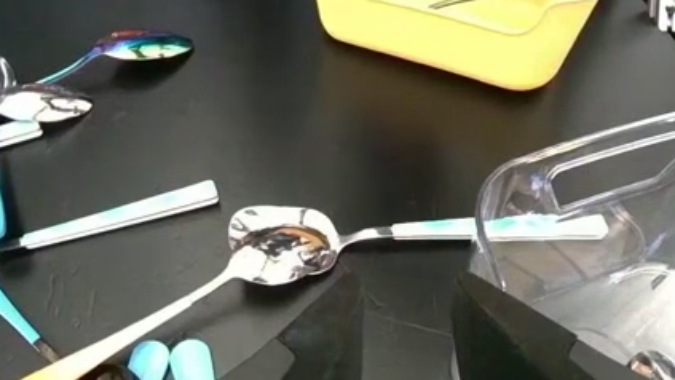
From where the camera is, is the spot at pixel x=367, y=246 the more distant one compared to the spot at pixel x=114, y=58?
No
Depth to the spot at pixel x=321, y=160, please. Reply in plain English.
It's about 315 mm away.
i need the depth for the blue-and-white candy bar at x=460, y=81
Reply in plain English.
I don't see any blue-and-white candy bar in this image.
Where in the image can you see the orange-handled spoon?
x=134, y=332
